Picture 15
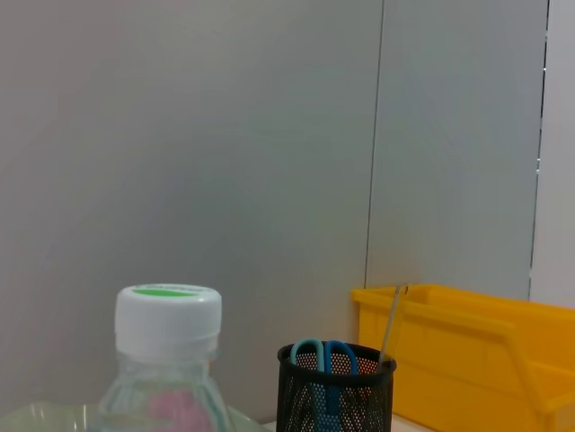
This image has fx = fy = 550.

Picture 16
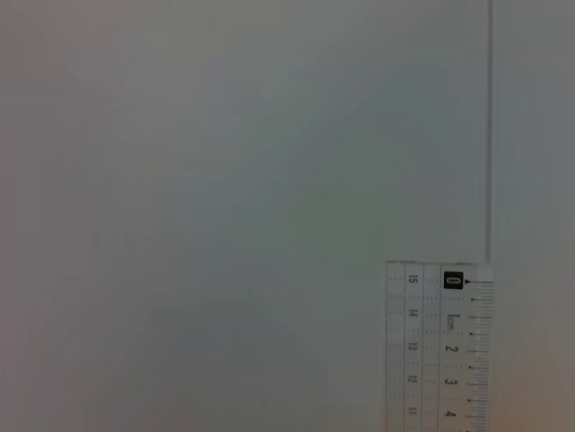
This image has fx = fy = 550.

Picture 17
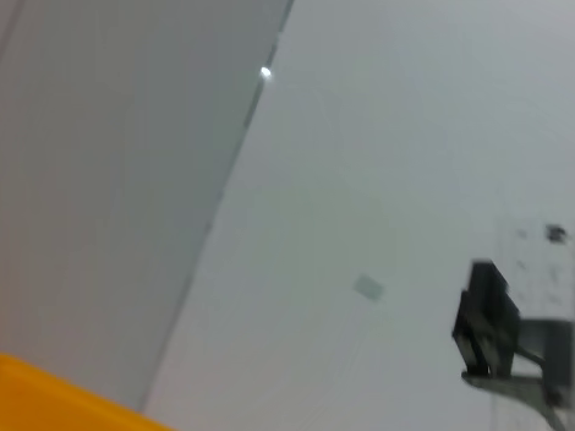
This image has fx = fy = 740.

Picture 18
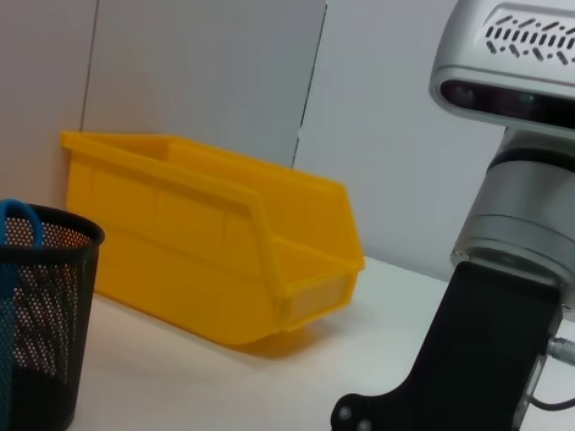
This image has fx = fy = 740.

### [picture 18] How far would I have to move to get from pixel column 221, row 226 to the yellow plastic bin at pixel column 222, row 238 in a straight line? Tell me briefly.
Estimated: 0.9 cm.

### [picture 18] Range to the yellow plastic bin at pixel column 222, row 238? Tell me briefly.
Depth: 51.6 cm.

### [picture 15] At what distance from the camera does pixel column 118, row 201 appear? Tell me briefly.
The camera is 42.7 cm from pixel column 118, row 201.

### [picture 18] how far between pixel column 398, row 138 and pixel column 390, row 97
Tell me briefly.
Somewhere around 5.1 cm.

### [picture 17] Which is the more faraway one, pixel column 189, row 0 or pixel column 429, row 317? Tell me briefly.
My answer is pixel column 429, row 317.

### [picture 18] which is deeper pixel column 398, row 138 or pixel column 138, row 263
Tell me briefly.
Pixel column 398, row 138 is farther.

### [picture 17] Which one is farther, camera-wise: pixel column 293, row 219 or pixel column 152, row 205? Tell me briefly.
It's pixel column 293, row 219.

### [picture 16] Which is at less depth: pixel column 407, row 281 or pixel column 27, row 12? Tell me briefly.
Pixel column 27, row 12 is closer to the camera.

